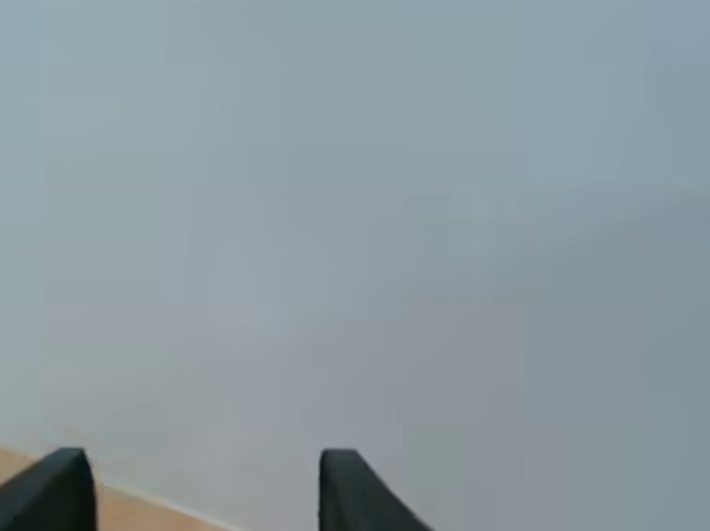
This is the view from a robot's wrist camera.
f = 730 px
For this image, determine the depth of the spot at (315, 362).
Approximately 33.0cm.
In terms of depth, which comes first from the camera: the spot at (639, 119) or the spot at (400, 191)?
The spot at (639, 119) is nearer.
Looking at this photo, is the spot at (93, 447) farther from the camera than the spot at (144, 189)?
Yes.
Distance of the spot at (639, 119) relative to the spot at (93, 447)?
It comes to 34.5cm.
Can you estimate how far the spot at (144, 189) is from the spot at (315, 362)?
Just about 10.8cm.
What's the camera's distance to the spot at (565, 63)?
It's roughly 22.9cm from the lens.
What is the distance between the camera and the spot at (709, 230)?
Somewhere near 24.5cm.
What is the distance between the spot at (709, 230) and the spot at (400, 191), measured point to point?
Roughly 10.2cm.
